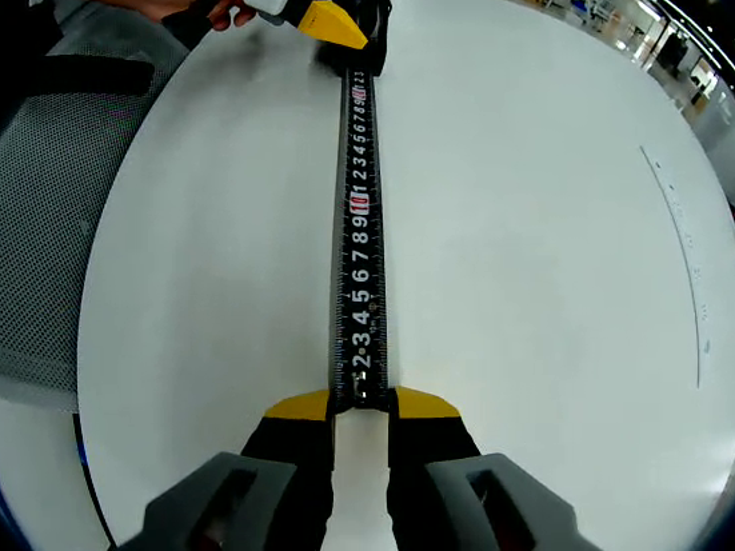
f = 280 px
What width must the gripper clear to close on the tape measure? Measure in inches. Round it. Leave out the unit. 1
